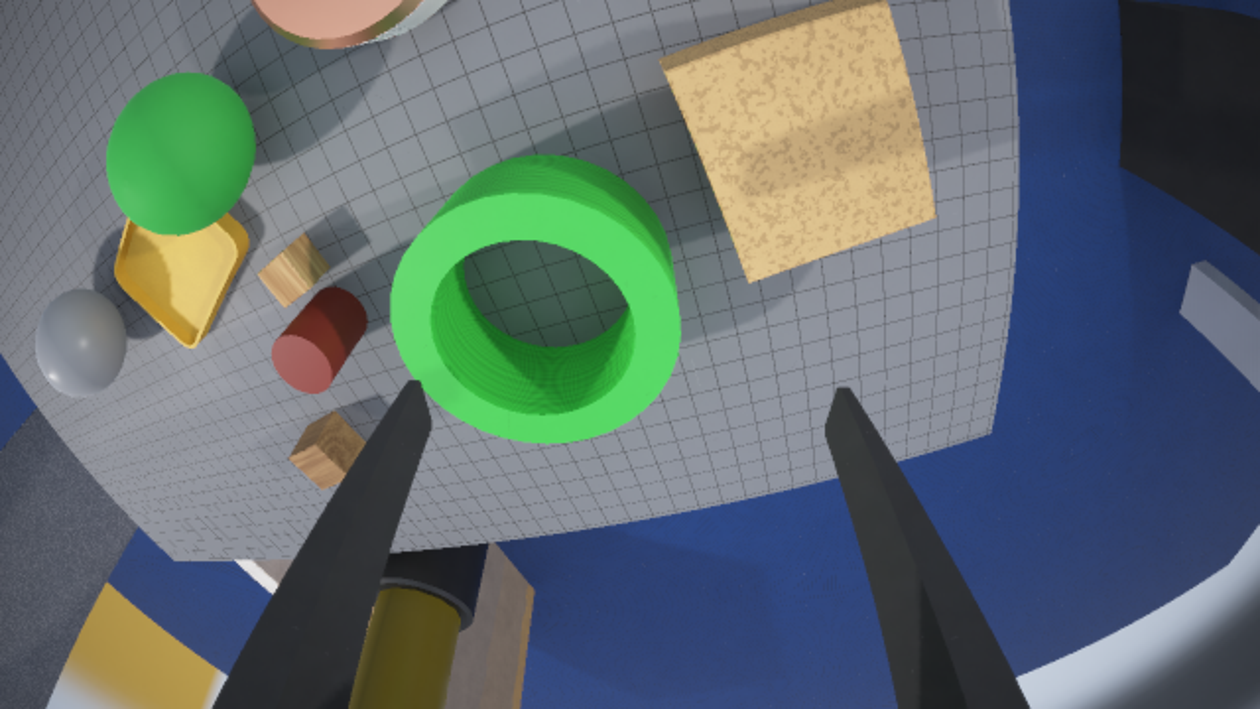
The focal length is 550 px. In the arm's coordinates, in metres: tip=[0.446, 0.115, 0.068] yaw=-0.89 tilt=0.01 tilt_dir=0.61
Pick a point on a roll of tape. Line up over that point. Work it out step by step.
Roll of tape: at (506, 365)
Where the gripper would land: (630, 283)
Offset right in the picture ≈ -0.053 m
Offset up in the picture ≈ -0.055 m
Picture right, in the arm's axes = (cos(yaw), sin(yaw)) = (cos(-0.89), sin(-0.89)) = (0.629, -0.777)
Picture up, in the arm's axes = (-sin(yaw), cos(yaw)) = (0.777, 0.629)
Move = offset right × picture right + offset up × picture up = -0.053 × (0.629, -0.777) + (-0.055) × (0.777, 0.629) = (-0.076, 0.007) m
Target = tip + move = (0.446, 0.115) + (-0.076, 0.007) = (0.370, 0.122) m
Distance to move = √((-0.076)² + 0.007²) = 0.076 m
Lined up before the move (within 0.02 m)? 0.076 ≥ 0.02, so no
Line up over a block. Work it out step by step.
Block: at (294, 270)
Where the gripper would land: (630, 283)
Offset right in the picture ≈ -0.147 m
Offset up in the picture ≈ -0.006 m, after correcting for the viewing angle (in raw pixels, the point is above the landing spot)
Picture right, in the arm's axes = (cos(yaw), sin(yaw)) = (cos(-0.89), sin(-0.89)) = (0.629, -0.777)
Picture up, in the arm's axes = (-sin(yaw), cos(yaw)) = (0.777, 0.629)
Move = offset right × picture right + offset up × picture up = -0.147 × (0.629, -0.777) + (-0.006) × (0.777, 0.629) = (-0.097, 0.110) m
Target = tip + move = (0.446, 0.115) + (-0.097, 0.110) = (0.349, 0.225) m
Distance to move = √((-0.097)² + 0.110²) = 0.147 m
Lined up before the move (within 0.02 m)? 0.147 ≥ 0.02, so no
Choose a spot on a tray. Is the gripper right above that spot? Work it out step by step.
Tray: at (182, 274)
Where the gripper would land: (630, 283)
Offset right in the picture ≈ -0.243 m
Offset up in the picture ≈ -0.013 m
Picture right, in the arm's axes = (cos(yaw), sin(yaw)) = (cos(-0.89), sin(-0.89)) = (0.629, -0.777)
Picture up, in the arm's axes = (-sin(yaw), cos(yaw)) = (0.777, 0.629)
Move = offset right × picture right + offset up × picture up = -0.243 × (0.629, -0.777) + (-0.013) × (0.777, 0.629) = (-0.163, 0.181) m
Target = tip + move = (0.446, 0.115) + (-0.163, 0.181) = (0.283, 0.296) m
Distance to move = √((-0.163)² + 0.181²) = 0.244 m
Lined up (within 0.02 m)? 0.244 ≥ 0.02, so no
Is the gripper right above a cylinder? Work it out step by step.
Cylinder: at (319, 339)
Where the gripper would land: (630, 283)
Offset right in the picture ≈ -0.132 m
Offset up in the picture ≈ -0.031 m
Picture right, in the arm's axes = (cos(yaw), sin(yaw)) = (cos(-0.89), sin(-0.89)) = (0.629, -0.777)
Picture up, in the arm's axes = (-sin(yaw), cos(yaw)) = (0.777, 0.629)
Move = offset right × picture right + offset up × picture up = -0.132 × (0.629, -0.777) + (-0.031) × (0.777, 0.629) = (-0.107, 0.083) m
Target = tip + move = (0.446, 0.115) + (-0.107, 0.083) = (0.339, 0.198) m
Distance to move = √((-0.107)² + 0.083²) = 0.135 m
Lined up (within 0.02 m)? 0.135 ≥ 0.02, so no
